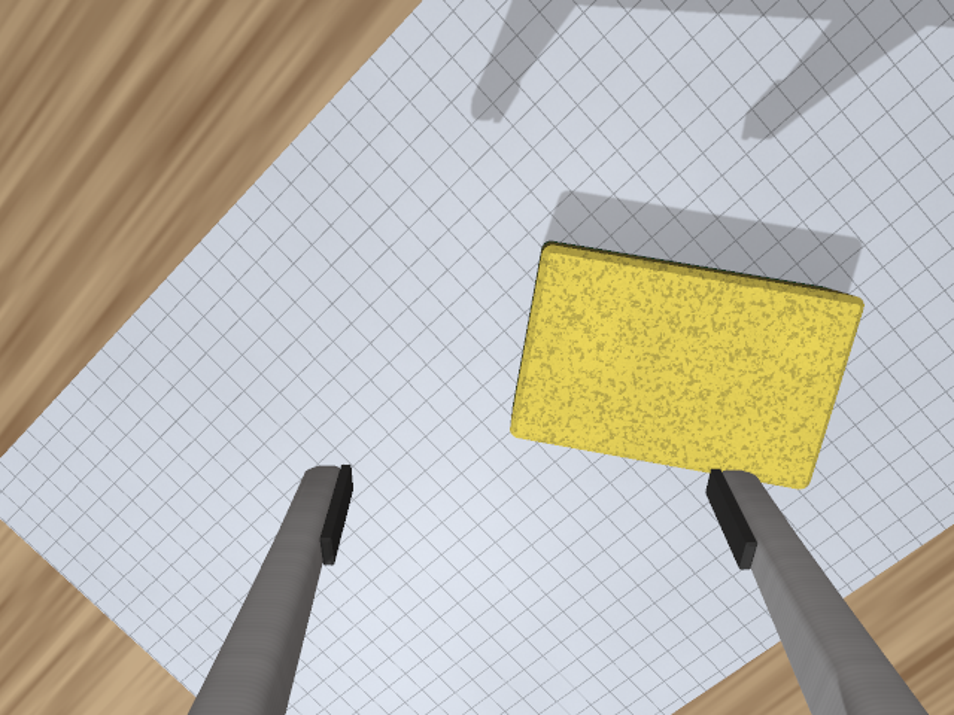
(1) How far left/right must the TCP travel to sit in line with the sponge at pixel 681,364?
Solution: From here, 2 in right.
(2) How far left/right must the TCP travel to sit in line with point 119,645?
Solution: From here, 6 in left.
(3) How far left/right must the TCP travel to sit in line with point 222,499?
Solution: From here, 4 in left.
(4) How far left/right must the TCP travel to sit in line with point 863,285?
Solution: From here, 4 in right.
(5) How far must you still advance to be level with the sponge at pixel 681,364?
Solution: 3 in forward.
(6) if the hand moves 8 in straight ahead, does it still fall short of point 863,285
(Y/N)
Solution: N
